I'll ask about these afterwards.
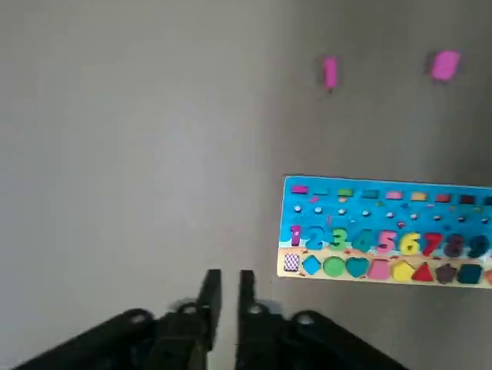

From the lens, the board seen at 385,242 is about 48.5 cm away.
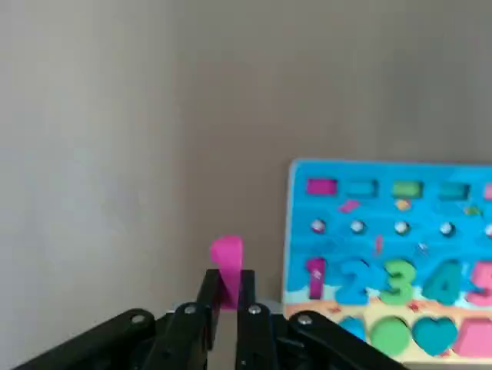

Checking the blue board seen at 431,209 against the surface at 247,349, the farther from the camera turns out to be the blue board seen at 431,209.
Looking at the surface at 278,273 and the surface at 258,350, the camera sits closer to the surface at 258,350.
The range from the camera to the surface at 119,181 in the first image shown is 47.3 cm.
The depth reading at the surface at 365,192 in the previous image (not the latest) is 46.2 cm.
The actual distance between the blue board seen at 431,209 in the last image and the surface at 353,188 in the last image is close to 6.8 cm.
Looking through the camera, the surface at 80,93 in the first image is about 43.4 cm away.
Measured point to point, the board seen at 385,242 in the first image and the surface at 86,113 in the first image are 50.9 cm apart.
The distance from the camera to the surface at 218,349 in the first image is 56.7 cm.
